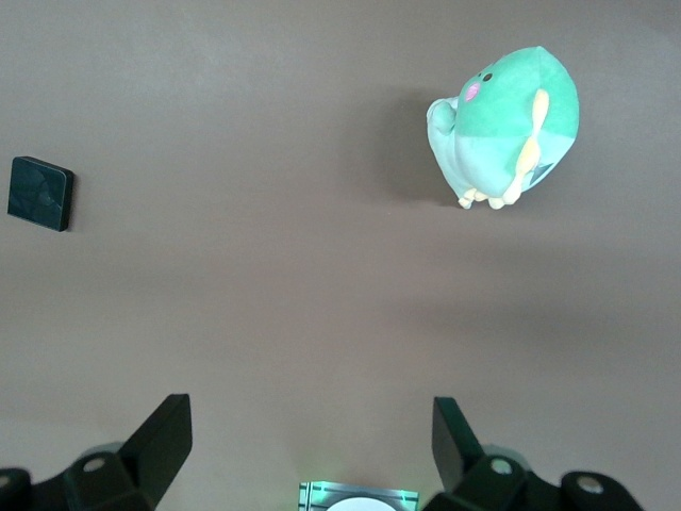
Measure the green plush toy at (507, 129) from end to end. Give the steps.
Physical span ≈ 16.1 cm
Edges: (443, 173), (574, 85)
Span in the image = sqrt((574 - 443)^2 + (173 - 85)^2) = 158 px
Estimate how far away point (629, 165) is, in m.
0.511
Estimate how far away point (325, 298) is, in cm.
57.7
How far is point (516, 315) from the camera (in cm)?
57.1
